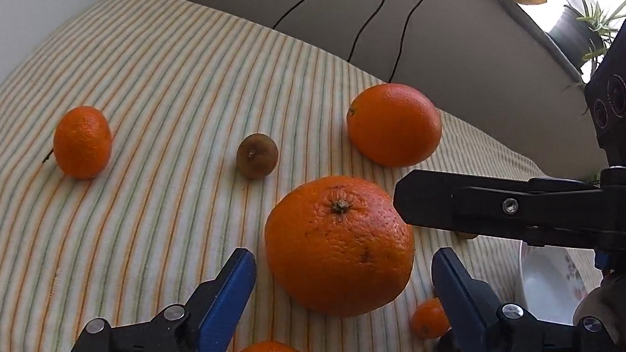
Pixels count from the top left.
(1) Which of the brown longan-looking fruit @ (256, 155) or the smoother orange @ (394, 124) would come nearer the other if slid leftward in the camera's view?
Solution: The smoother orange.
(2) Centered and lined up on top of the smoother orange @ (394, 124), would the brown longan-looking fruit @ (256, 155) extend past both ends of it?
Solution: No.
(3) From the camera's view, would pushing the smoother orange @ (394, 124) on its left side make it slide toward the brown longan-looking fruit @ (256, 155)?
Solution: No.
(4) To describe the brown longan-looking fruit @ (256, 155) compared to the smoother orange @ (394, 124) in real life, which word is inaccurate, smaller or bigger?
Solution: Bigger.
